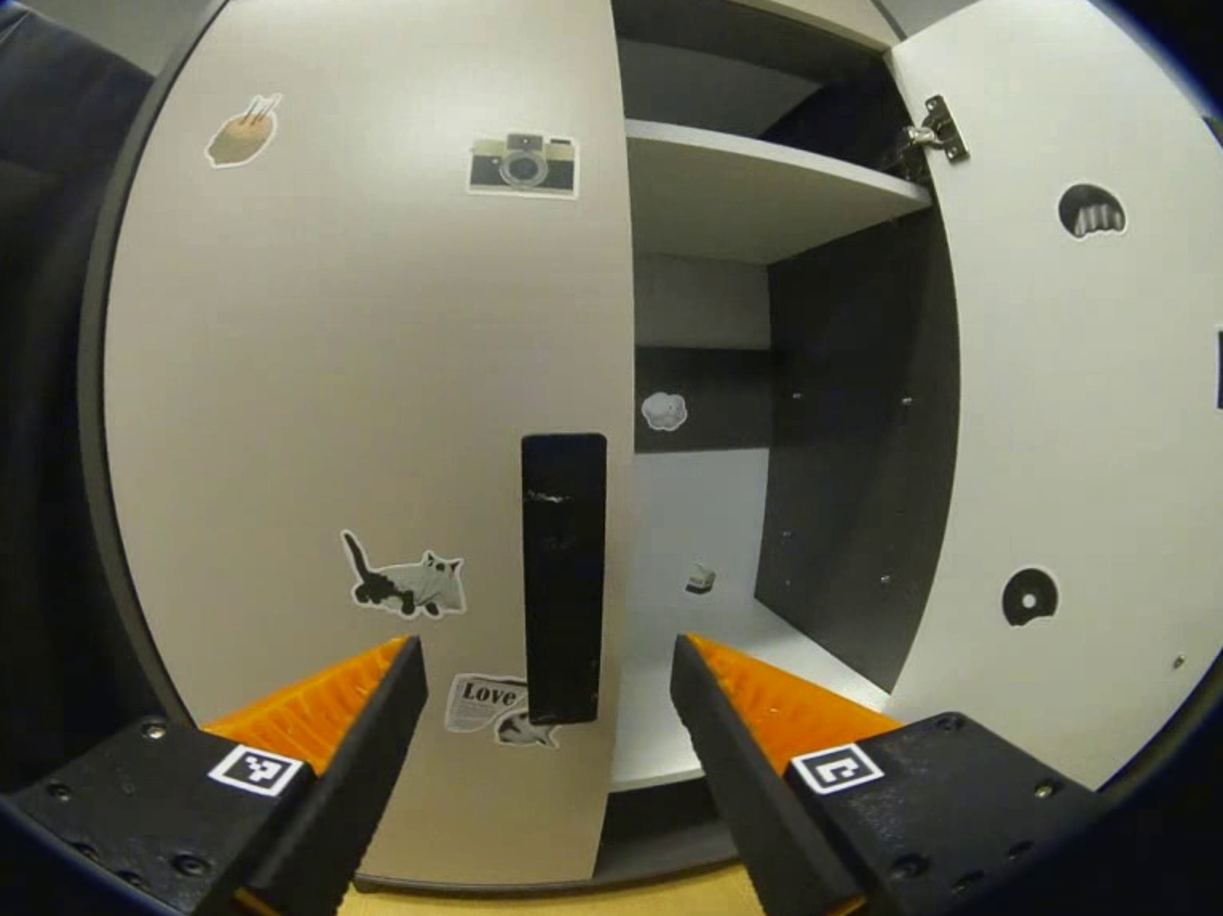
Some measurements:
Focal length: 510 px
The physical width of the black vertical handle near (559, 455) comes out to 29 millimeters.
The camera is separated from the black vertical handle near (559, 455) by 175 millimeters.
